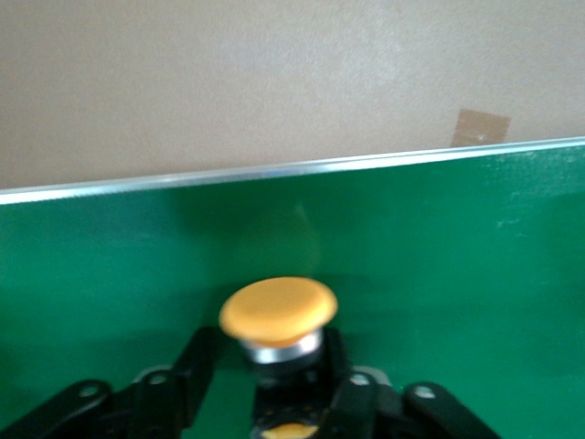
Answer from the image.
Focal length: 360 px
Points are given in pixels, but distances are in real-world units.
Q: Please determine how far apart pixel (178, 112) and pixel (128, 390) are.
A: 135 mm
Q: Judge whether pixel (209, 53) lies more than 90 mm away from the camera. Reply YES or NO.
A: YES
Q: how far away is pixel (360, 288) from the camera in this shot
A: 143 mm
